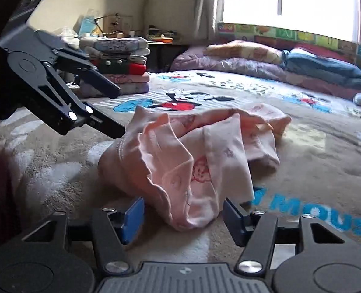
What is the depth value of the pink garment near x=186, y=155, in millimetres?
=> 208 mm
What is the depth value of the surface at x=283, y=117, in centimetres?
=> 34.2 cm
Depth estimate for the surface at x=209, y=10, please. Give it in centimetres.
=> 168.9 cm
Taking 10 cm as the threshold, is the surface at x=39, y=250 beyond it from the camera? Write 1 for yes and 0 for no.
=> 0
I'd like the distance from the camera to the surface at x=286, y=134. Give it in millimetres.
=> 390 mm
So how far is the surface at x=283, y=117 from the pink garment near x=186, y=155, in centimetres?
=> 21.7 cm
